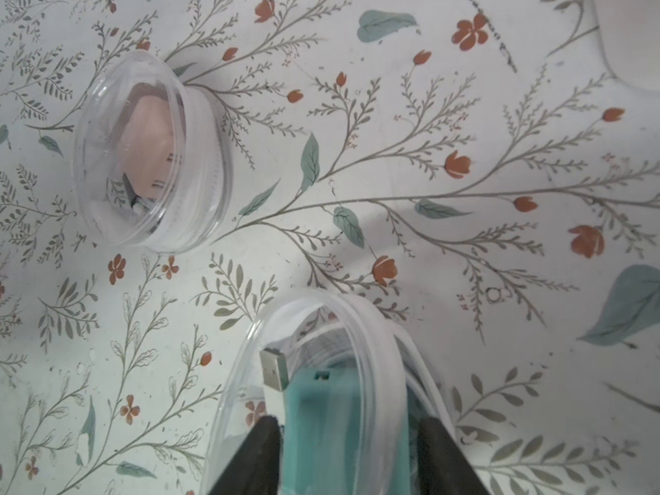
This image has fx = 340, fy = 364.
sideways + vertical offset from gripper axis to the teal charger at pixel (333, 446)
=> 0.5 cm to the left and 1.3 cm down
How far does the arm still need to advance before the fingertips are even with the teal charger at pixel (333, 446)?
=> approximately 0.7 cm
